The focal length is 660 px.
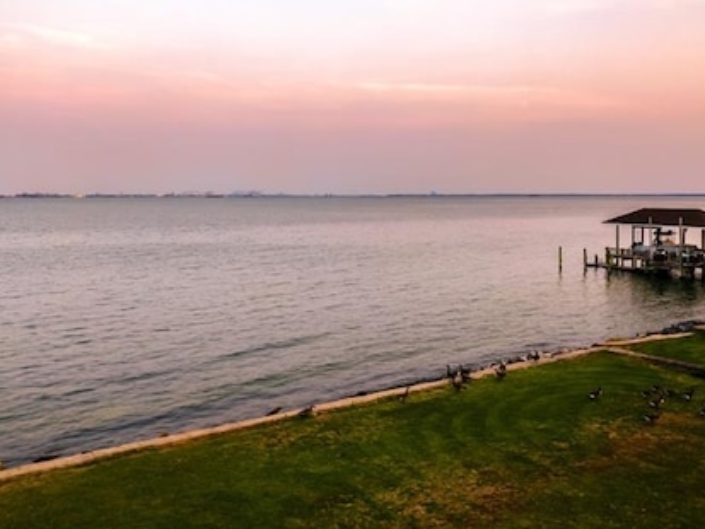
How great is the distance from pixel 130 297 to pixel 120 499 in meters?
47.5

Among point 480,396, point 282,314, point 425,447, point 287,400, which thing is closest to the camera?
point 425,447

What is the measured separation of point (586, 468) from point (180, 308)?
143 ft

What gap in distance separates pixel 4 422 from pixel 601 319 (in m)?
36.5

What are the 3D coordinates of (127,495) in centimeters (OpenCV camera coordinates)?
(-462, 478, 1443)

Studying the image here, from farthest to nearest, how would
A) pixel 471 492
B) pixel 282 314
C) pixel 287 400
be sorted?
pixel 282 314 > pixel 287 400 > pixel 471 492

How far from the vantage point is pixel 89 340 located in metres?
42.6

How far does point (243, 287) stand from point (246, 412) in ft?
123

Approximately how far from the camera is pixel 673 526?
38.5 ft

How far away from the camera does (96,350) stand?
39.8 meters

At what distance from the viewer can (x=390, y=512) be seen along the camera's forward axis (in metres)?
13.0

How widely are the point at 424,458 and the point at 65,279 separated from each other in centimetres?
6544

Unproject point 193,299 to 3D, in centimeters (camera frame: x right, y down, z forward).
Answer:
(-1337, 295, 5807)

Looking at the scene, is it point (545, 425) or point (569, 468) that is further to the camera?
point (545, 425)

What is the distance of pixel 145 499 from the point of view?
14.2 m

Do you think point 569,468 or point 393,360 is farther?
point 393,360

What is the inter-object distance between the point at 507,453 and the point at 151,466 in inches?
330

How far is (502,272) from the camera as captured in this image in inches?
2912

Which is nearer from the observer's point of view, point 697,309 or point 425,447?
point 425,447

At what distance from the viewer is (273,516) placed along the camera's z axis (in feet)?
42.8

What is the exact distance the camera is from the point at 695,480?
1365 centimetres

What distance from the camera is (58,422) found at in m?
27.5

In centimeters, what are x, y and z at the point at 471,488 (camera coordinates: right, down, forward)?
(251, 468, 1389)
